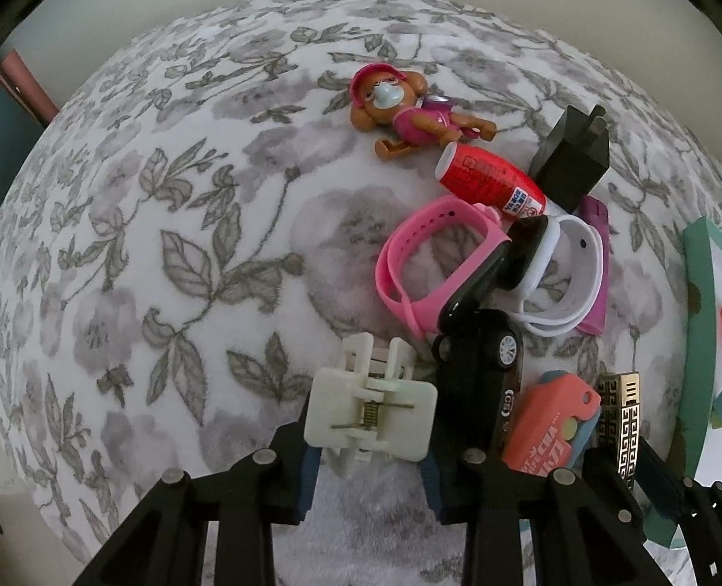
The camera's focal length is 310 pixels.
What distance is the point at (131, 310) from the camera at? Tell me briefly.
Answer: The depth of the point at (131, 310) is 140 mm.
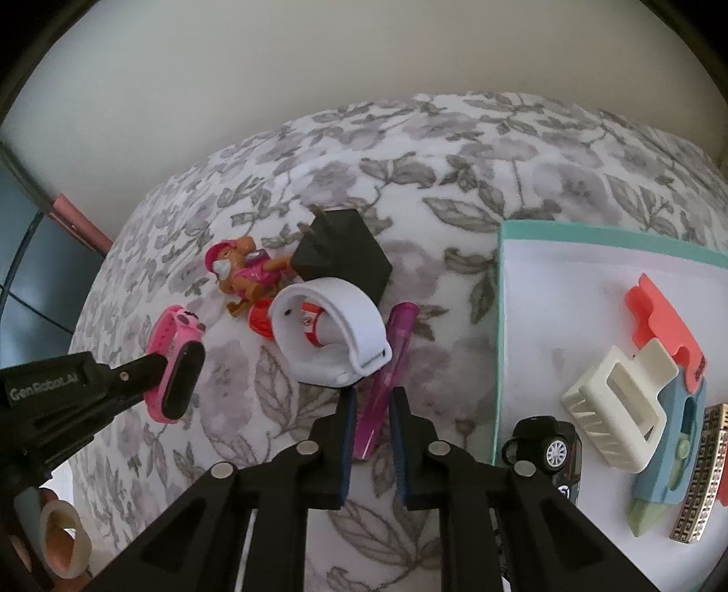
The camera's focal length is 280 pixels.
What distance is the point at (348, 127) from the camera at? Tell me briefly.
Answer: The depth of the point at (348, 127) is 273 mm.
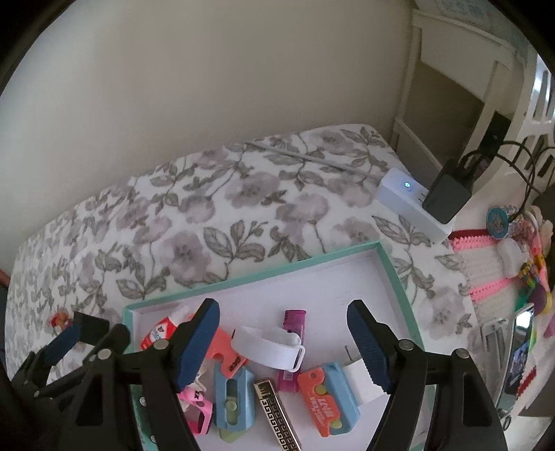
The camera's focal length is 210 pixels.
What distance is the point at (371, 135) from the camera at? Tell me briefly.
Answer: The depth of the point at (371, 135) is 332 mm.
